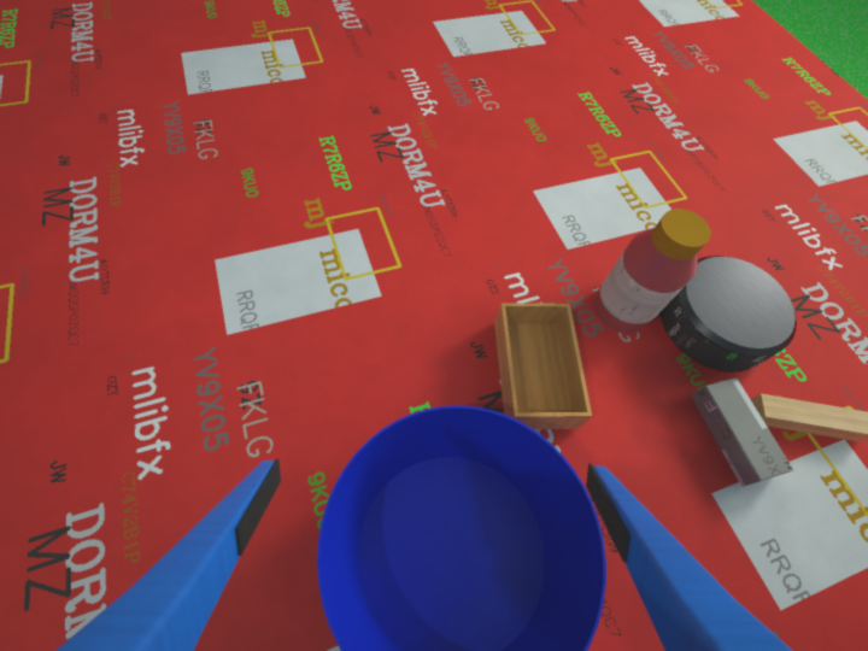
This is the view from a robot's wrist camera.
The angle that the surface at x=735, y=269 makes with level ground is 0°.
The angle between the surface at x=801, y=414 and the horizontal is 0°.
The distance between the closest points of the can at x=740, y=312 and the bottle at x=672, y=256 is 0.2 inches.
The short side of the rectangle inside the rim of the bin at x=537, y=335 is 1.7 inches.
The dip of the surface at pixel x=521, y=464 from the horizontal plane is 73°.
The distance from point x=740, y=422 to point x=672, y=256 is 4.7 inches.
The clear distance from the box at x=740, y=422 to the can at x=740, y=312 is 0.4 inches.
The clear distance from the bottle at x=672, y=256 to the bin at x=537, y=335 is 1.3 inches.
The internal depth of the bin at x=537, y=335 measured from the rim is 1.0 inches.
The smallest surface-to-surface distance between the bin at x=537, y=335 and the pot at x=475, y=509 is 0.8 inches.
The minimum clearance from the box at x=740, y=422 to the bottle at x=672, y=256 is 2.3 inches.
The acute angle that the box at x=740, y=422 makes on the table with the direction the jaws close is 73°.
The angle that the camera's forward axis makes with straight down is 29°.
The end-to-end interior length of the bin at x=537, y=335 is 3.0 inches.
